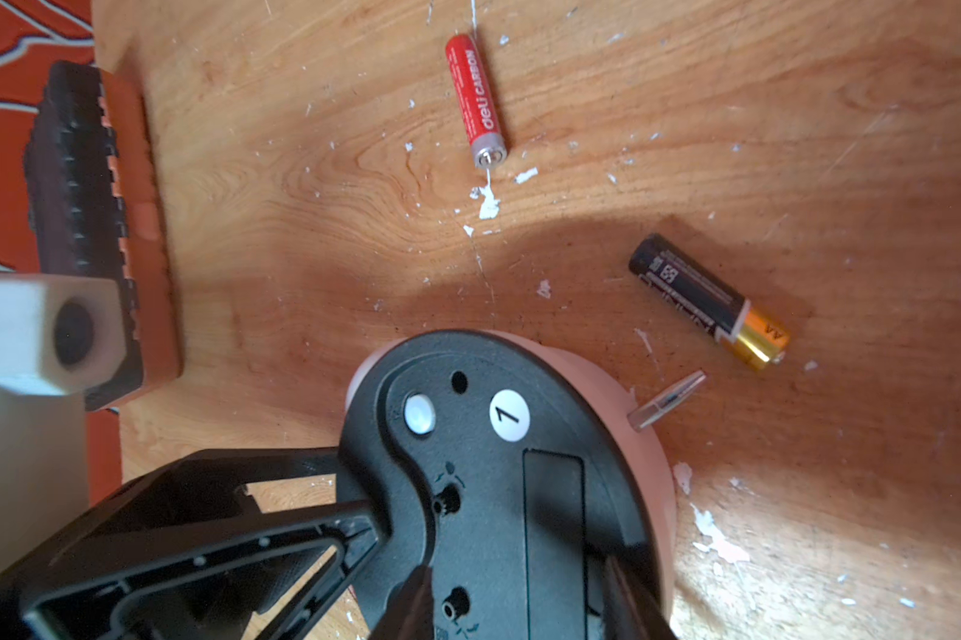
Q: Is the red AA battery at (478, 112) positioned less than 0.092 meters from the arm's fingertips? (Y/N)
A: N
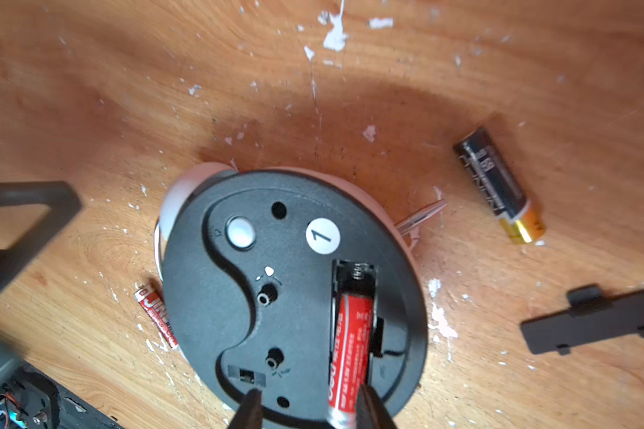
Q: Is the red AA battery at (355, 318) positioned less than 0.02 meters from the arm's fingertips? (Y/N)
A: N
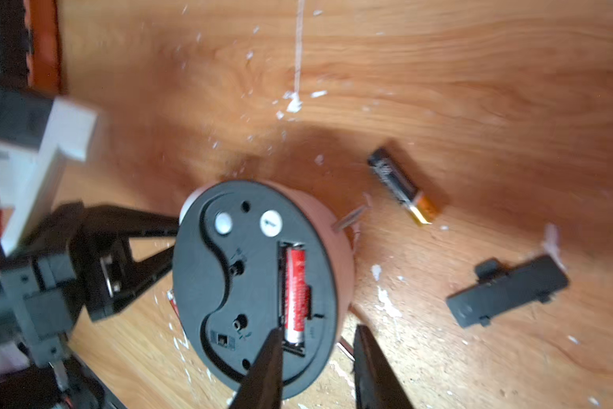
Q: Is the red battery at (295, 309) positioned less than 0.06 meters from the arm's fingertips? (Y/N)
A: Y
